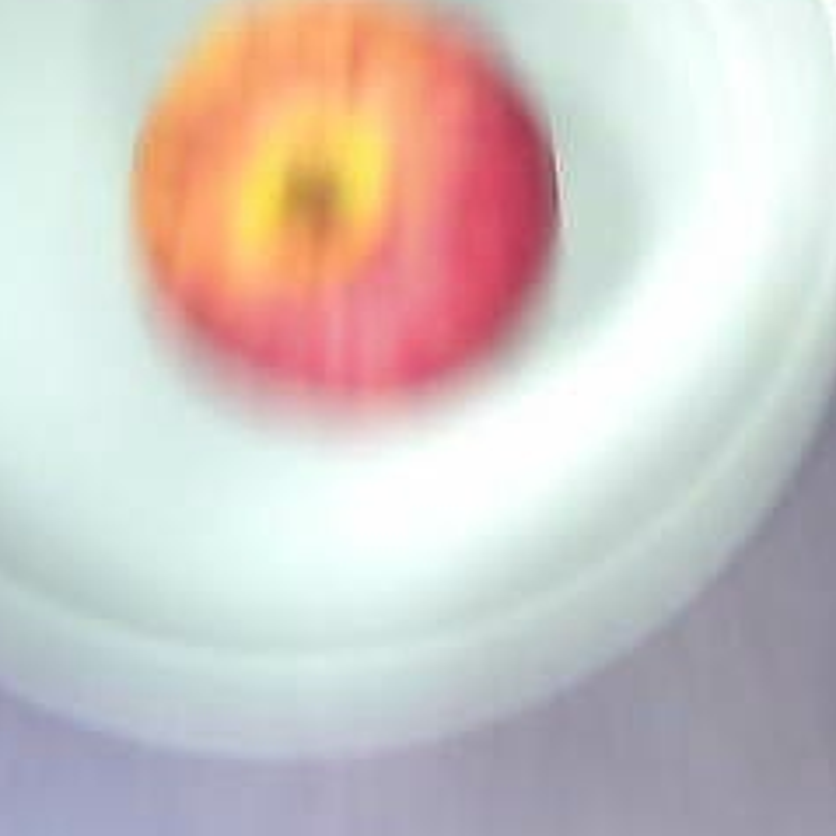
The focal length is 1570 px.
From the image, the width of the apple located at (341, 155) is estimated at 63 mm.
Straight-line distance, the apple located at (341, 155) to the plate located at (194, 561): 92 mm.
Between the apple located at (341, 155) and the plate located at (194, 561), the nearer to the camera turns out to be the apple.
